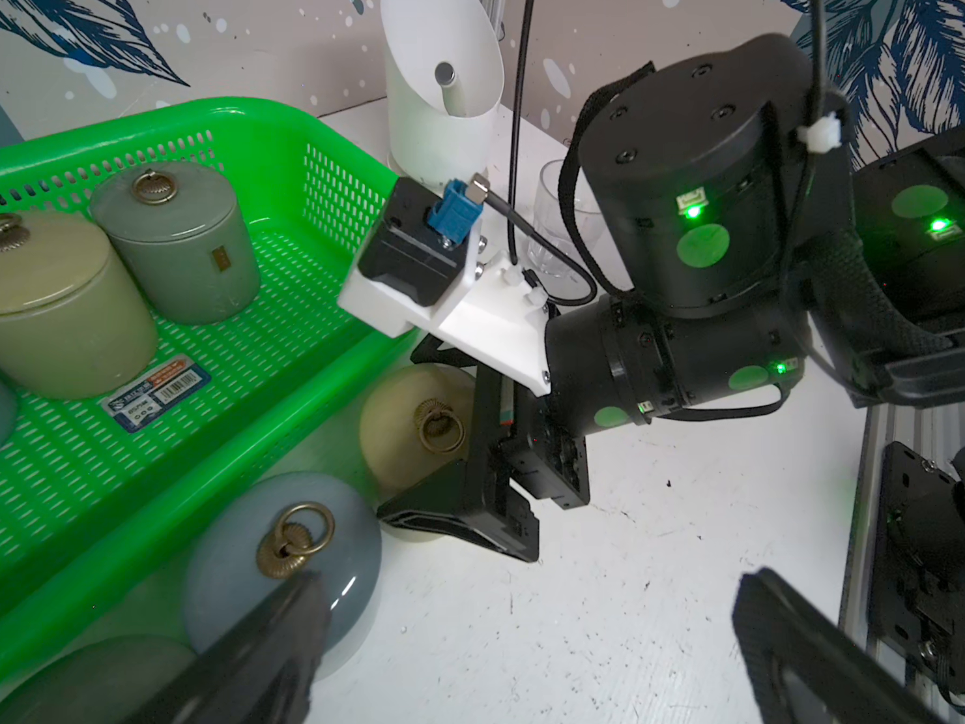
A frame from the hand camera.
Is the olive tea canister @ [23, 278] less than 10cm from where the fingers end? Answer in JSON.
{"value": false}
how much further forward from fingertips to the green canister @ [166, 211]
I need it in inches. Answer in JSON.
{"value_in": 8.9}
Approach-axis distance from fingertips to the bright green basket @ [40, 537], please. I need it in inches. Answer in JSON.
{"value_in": 4.3}
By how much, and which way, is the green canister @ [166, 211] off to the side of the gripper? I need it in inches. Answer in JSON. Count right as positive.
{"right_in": -9.4}
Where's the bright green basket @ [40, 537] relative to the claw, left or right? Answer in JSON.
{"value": "left"}
